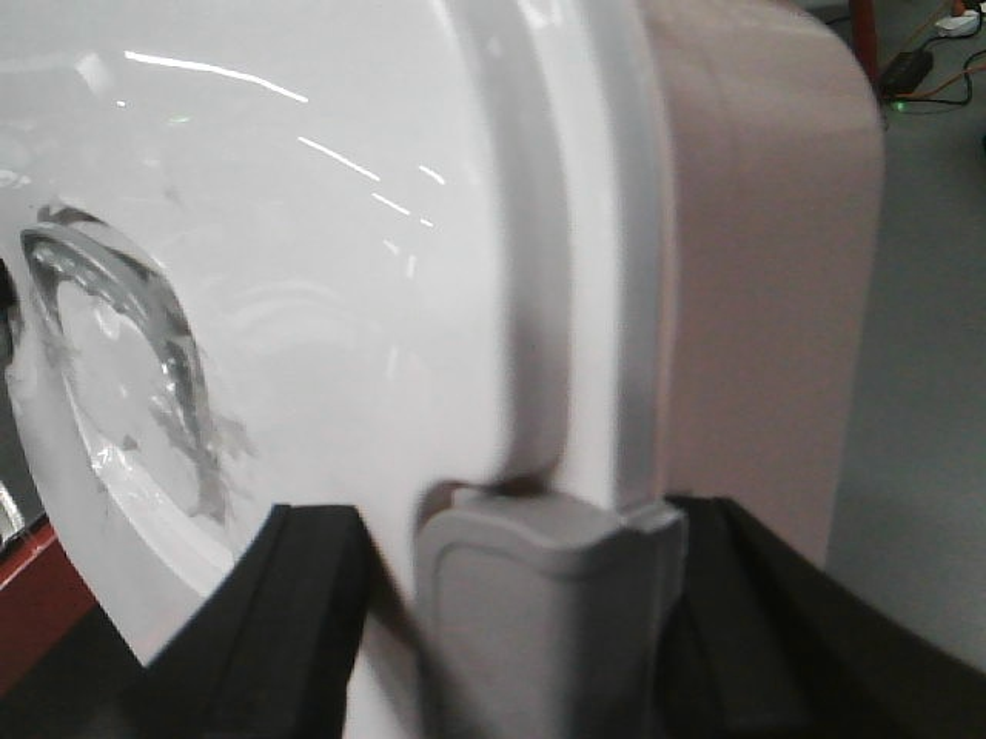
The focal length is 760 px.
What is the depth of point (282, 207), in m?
0.115
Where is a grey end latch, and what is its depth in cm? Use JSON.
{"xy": [549, 591], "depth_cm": 8.5}
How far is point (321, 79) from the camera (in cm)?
10.0
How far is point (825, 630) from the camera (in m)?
0.078
